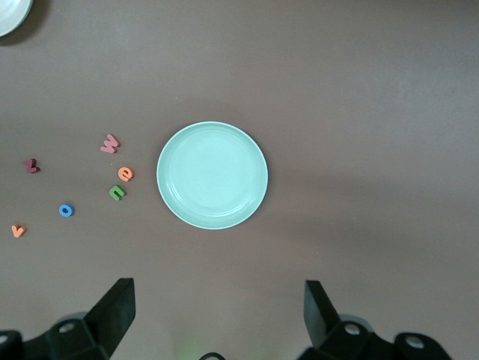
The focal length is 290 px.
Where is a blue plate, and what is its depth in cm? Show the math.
Pixel: (212, 170)
Edges: (157, 175), (267, 175)
Size in pixels = 267 - 157 = 110 px
True size: about 19.7 cm
Distance from the camera = focal length * true size / size in pixels = 290 * 19.7 / 110 = 51.9 cm
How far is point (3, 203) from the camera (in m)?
0.566
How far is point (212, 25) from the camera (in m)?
0.474
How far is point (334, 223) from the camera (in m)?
0.563
